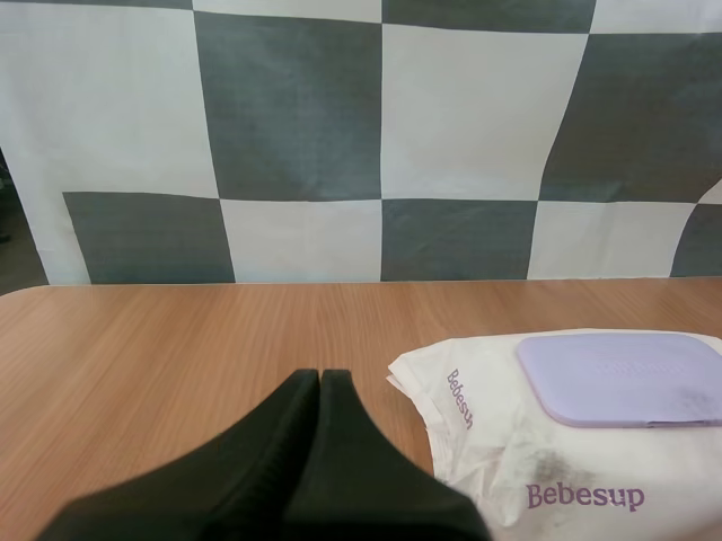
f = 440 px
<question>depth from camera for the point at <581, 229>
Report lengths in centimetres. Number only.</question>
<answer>45</answer>
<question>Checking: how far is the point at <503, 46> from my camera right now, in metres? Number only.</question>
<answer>0.34</answer>
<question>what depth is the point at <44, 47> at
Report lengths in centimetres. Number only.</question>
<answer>36</answer>
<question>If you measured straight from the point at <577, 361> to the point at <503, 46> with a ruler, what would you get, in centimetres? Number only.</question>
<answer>25</answer>
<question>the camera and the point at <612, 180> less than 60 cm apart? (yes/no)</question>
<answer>Yes</answer>
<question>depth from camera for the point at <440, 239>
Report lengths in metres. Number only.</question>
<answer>0.45</answer>
